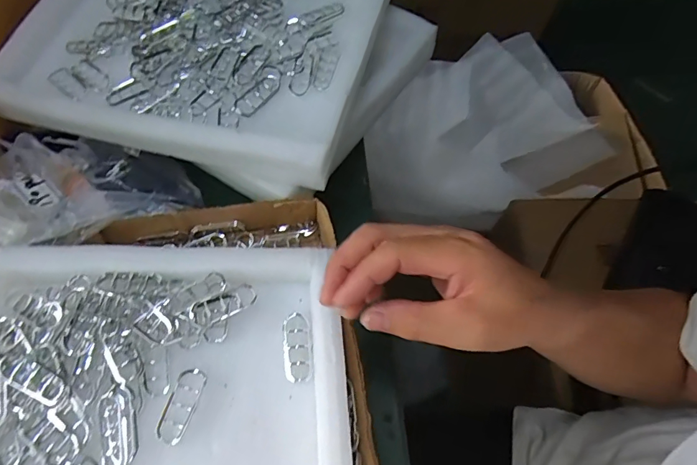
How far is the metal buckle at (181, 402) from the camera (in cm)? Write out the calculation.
Opposite edges: (197, 368), (163, 442)
Physical span ≈ 5.9 cm
Span in the image = √((197 - 163)² + (442 - 368)²) = 81 px
Focal length ≈ 450 px
Depth = focal length × physical span / span in the image = 450 × 5.9 / 81 = 32.8 cm
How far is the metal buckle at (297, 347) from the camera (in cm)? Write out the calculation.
Opposite edges: (296, 312), (299, 383)
Physical span ≈ 5.4 cm
Span in the image = √((299 - 296)² + (383 - 312)²) = 71 px
Depth = focal length × physical span / span in the image = 450 × 5.4 / 71 = 34.2 cm
